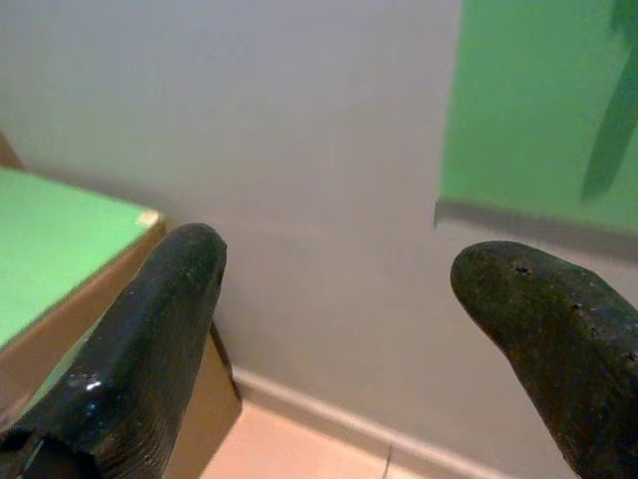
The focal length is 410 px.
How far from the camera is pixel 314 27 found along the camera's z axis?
31.1 cm

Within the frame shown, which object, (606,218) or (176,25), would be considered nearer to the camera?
(606,218)

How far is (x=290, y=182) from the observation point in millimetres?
423

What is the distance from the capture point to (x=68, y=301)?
43.5 centimetres

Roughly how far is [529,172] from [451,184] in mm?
60

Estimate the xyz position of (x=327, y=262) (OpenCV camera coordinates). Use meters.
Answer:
(0.009, 0.032, 0.476)

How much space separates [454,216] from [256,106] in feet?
0.683

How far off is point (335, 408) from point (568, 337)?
719 millimetres

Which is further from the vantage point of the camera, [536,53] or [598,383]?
[536,53]

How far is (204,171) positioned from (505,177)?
1.059 ft

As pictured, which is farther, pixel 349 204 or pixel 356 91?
pixel 349 204

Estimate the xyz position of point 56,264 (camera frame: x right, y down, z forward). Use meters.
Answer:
(-0.286, 0.032, 0.437)

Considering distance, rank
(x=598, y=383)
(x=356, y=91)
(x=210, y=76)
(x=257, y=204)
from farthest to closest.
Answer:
1. (x=257, y=204)
2. (x=210, y=76)
3. (x=356, y=91)
4. (x=598, y=383)

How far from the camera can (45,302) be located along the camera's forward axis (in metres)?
0.411

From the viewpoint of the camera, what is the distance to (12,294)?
406 mm

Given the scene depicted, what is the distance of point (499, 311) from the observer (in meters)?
0.086

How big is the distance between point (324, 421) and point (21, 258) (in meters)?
0.552

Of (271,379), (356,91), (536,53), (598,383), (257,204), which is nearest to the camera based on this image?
(598,383)

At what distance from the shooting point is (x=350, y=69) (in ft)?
1.041

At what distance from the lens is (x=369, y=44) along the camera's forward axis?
29.8 cm

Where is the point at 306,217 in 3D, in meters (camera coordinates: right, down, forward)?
(-0.015, -0.020, 0.443)

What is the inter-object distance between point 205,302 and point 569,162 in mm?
277

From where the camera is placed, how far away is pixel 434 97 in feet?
0.972
